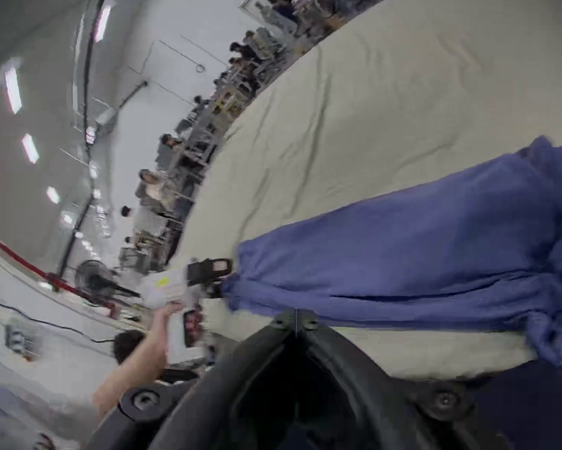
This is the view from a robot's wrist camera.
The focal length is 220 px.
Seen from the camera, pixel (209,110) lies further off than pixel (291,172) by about 190.8 cm.
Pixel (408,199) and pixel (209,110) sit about 279.8 cm from each other.
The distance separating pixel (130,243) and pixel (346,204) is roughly 651.0 cm.
